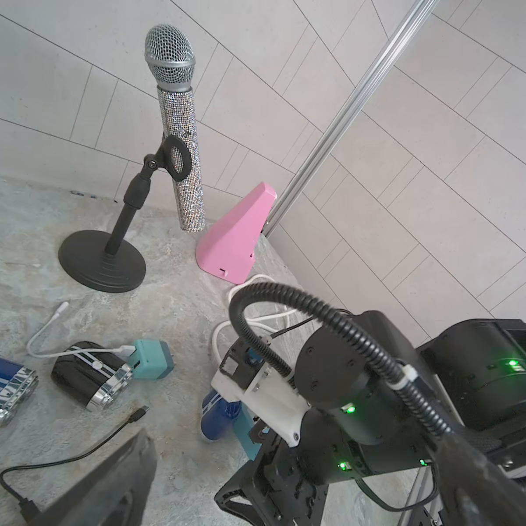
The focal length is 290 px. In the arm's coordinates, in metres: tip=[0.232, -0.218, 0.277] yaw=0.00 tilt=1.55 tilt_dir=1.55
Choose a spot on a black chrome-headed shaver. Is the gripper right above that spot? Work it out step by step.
Black chrome-headed shaver: at (88, 373)
Going straight down, the gripper lands: below the image
Offset right in the image ≈ -0.093 m
Offset up in the image ≈ 0.174 m
Image right, in the arm's axes = (cos(yaw), sin(yaw)) = (cos(0.00), sin(0.00)) = (1.000, 0.000)
Image up, in the arm's axes = (-sin(yaw), cos(yaw)) = (0.000, 1.000)
Move = offset right × image right + offset up × image up = -0.093 × (1.000, 0.000) + 0.174 × (0.000, 1.000) = (-0.093, 0.174) m
Target = tip + move = (0.232, -0.218) + (-0.093, 0.174) = (0.139, -0.044) m
Distance to move = √((-0.093)² + 0.174²) = 0.197 m
Lined up (within 0.02 m)? 0.197 ≥ 0.02, so no
